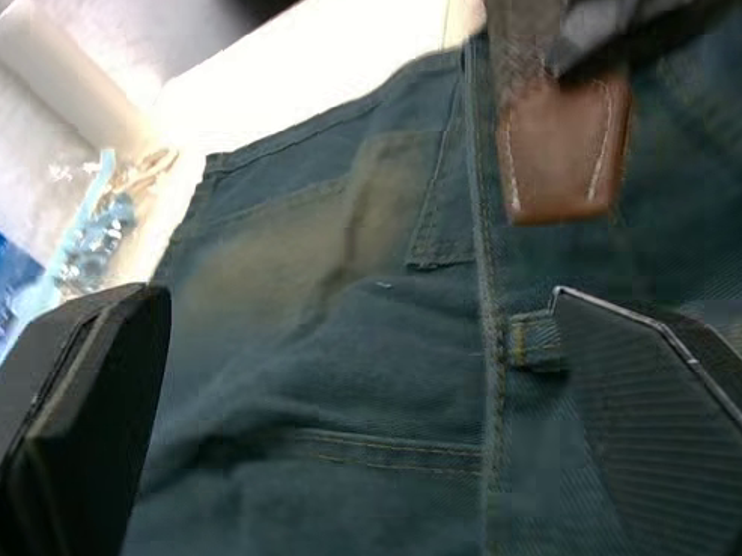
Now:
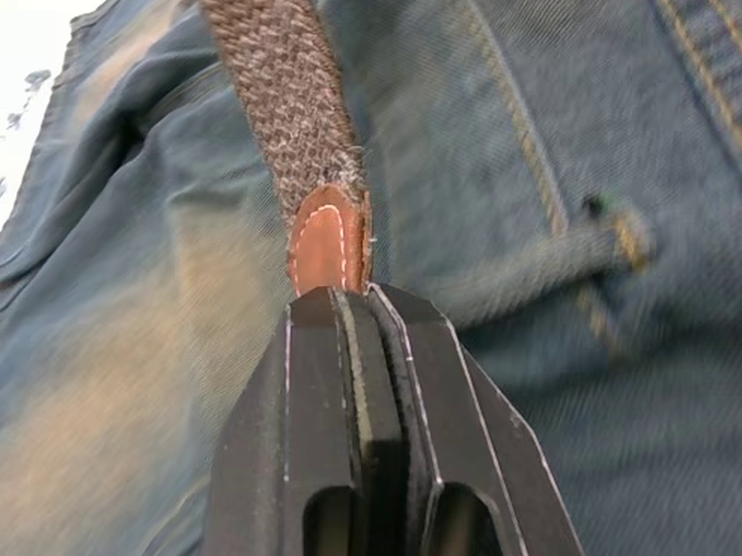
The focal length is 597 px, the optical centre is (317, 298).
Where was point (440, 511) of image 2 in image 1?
on the gripper
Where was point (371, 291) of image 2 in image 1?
on the gripper
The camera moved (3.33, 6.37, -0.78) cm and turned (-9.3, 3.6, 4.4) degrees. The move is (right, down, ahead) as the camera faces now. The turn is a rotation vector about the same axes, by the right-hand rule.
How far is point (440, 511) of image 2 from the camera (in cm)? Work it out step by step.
Same point in image 1: it moves with the camera, so can't triangulate
Estimated depth ≈ 5.9 cm
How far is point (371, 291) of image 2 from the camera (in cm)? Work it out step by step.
Same point in image 1: it moves with the camera, so can't triangulate
Estimated depth ≈ 9.0 cm
